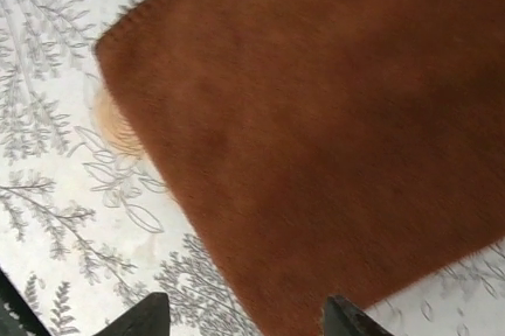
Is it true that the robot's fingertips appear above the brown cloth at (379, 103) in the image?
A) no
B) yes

A

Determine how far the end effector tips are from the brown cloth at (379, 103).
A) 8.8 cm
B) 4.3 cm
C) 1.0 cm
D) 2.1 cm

A

